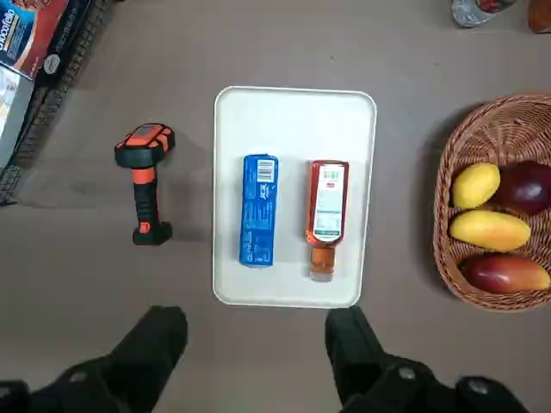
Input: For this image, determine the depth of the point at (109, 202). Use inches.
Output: 22.8 inches or so.
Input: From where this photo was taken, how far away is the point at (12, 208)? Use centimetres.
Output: It's 58.4 centimetres away.
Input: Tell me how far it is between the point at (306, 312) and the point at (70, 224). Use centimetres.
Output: Around 45.2 centimetres, point to point.
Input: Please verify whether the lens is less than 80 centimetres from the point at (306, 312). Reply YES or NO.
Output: YES.
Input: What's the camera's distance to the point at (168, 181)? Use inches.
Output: I'd estimate 22.5 inches.
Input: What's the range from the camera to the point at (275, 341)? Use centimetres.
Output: 62.2 centimetres or so.
